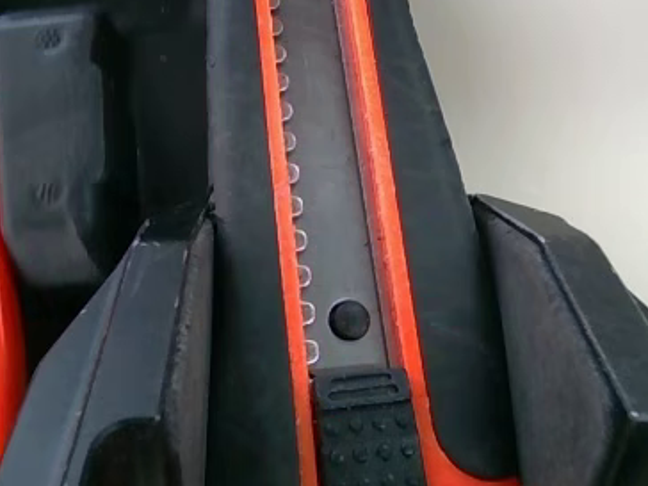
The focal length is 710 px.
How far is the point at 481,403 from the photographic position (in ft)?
0.263

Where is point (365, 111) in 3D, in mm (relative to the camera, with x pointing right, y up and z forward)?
(5, 18, 92)

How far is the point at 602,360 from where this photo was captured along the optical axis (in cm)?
6.3

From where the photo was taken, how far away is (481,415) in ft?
0.261

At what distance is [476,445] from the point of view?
0.078 metres

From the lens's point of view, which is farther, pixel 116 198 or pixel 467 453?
pixel 116 198

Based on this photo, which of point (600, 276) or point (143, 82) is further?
point (143, 82)

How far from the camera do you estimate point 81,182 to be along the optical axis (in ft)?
0.355

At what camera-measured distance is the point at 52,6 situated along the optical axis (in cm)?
13.2

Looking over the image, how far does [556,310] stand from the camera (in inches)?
2.75

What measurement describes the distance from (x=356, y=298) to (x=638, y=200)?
75 mm

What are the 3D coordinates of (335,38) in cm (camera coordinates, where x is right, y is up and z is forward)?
(0.2, 2.9, 9.8)

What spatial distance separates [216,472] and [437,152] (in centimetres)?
4.7

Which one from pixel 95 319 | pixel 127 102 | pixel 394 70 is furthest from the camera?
pixel 127 102

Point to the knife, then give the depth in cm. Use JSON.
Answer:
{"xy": [315, 203], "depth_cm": 9.0}

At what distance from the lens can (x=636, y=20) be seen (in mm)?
147

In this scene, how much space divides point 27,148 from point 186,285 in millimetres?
53

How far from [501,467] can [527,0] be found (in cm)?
10.6
